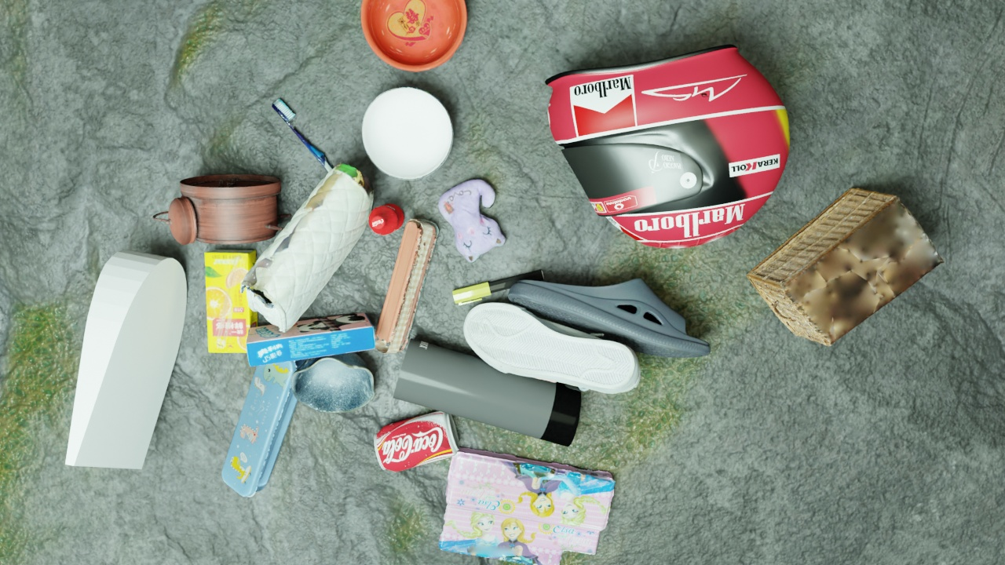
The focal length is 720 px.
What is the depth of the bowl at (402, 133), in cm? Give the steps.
Edges: (407, 86), (407, 180)
Real size across the view ≈ 11.8 cm
Size in pixels = 180 - 86 = 94 px
Distance = focal length × real size / size in pixels = 720 × 11.8 / 94 = 90.4 cm
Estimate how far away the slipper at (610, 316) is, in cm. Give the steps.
Edges: (513, 283), (708, 353)
Real size across the view ≈ 27.2 cm
Size in pixels = √((708 - 513)² + (353 - 283)²) = 207 px
Distance = focal length × real size / size in pixels = 720 × 27.2 / 207 = 94.6 cm
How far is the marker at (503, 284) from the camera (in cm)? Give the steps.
Edges: (453, 298), (544, 276)
Real size across the view ≈ 12.6 cm
Size in pixels = √((544 - 453)² + (298 - 276)²) = 94 px
Distance = focal length × real size / size in pixels = 720 × 12.6 / 94 = 96.5 cm
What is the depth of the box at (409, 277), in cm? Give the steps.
Edges: (424, 219), (387, 352)
Real size across the view ≈ 18.5 cm
Size in pixels = √((424 - 387)² + (352 - 219)²) = 138 px
Distance = focal length × real size / size in pixels = 720 × 18.5 / 138 = 96.5 cm
